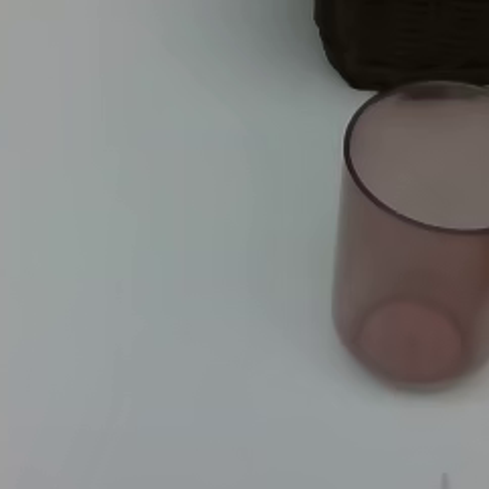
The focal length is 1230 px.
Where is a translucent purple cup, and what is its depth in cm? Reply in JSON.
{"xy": [453, 174], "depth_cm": 43.8}
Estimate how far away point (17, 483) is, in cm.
42.7
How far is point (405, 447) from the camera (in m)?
0.443
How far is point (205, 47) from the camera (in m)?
0.581
